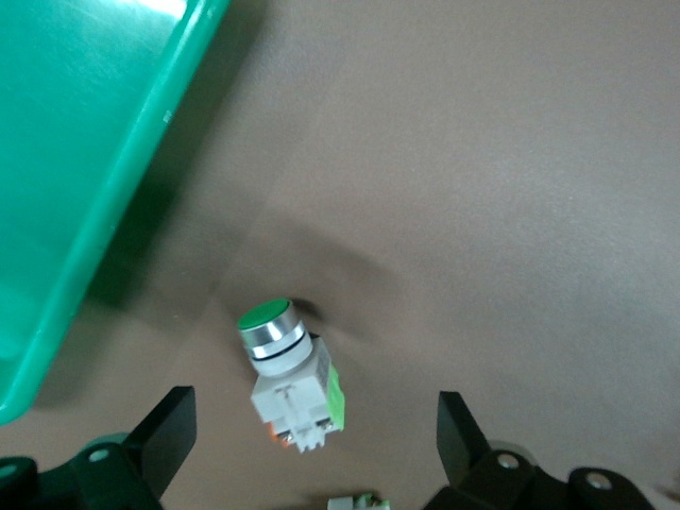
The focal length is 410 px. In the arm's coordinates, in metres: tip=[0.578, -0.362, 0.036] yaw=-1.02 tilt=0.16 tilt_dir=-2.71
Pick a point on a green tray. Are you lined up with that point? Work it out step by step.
Green tray: at (96, 71)
Going straight down, the gripper lands at: (318, 409)
Gap right in the image ≈ -0.087 m
Gap up in the image ≈ 0.136 m
Image right, in the arm's axes = (cos(yaw), sin(yaw)) = (cos(-1.02), sin(-1.02)) = (0.523, -0.852)
Image up, in the arm's axes = (-sin(yaw), cos(yaw)) = (0.852, 0.523)
Move = gap right × image right + gap up × image up = -0.087 × (0.523, -0.852) + 0.136 × (0.852, 0.523) = (0.070, 0.145) m
New position = tip + move = (0.578, -0.362) + (0.070, 0.145) = (0.648, -0.217) m
Distance to move = √(0.070² + 0.145²) = 0.161 m
Lined up (within 0.02 m)? 0.161 ≥ 0.02, so no
